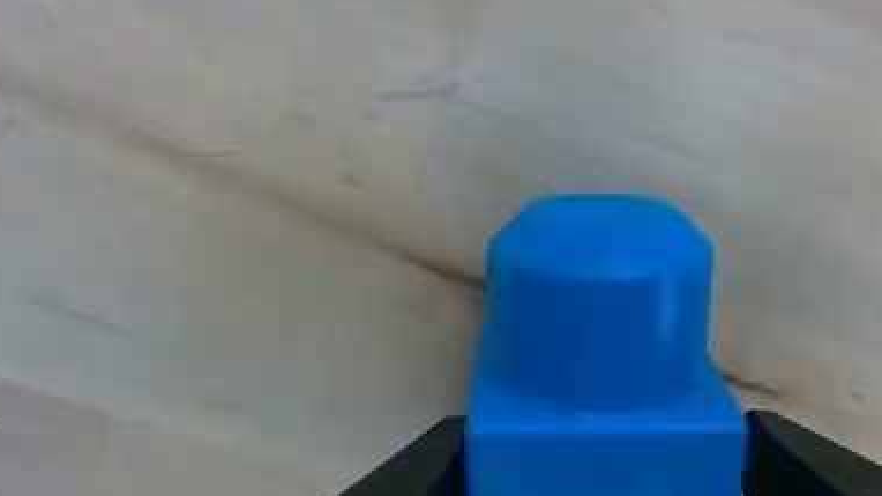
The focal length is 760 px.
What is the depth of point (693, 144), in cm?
9.9
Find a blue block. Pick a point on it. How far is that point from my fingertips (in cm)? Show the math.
Where the fingertips would meet: pixel (627, 457), depth ≈ 10.9 cm
Blue block: pixel (601, 471), depth ≈ 8.6 cm
Forward = object depth - fingertip depth = 8.6 - 10.9 = -2.3 cm
Right of the fingertips ≈ -0.5 cm
Down from the fingertips ≈ -0.2 cm
Distance = √(forward² + right² + down²) = √((-2.3)² + (-0.5)² + (-0.2)²) = 2.4 cm
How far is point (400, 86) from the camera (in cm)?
9.6
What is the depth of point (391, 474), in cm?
8.4
